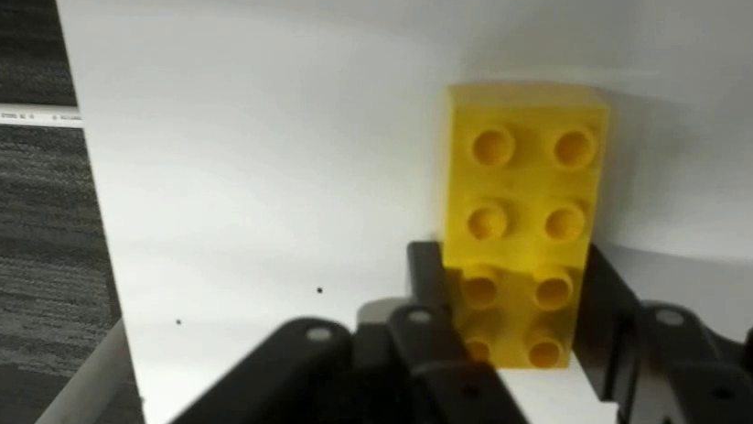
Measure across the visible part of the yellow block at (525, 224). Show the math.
Real size ≈ 3.0 cm
Edge pixels: (445, 221), (590, 227)
Apparent size = sqrt((590 - 445)^2 + (227 - 221)^2) = 145 px
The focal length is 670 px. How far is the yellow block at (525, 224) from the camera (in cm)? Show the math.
Depth = focal length * real size / apparent size = 670 * 3.0 / 145 = 13.9 cm
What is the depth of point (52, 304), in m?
1.27
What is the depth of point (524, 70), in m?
0.15
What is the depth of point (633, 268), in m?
0.17
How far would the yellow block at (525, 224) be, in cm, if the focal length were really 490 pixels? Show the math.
Depth = focal length * real size / apparent size = 490 * 3.0 / 145 = 10.1 cm
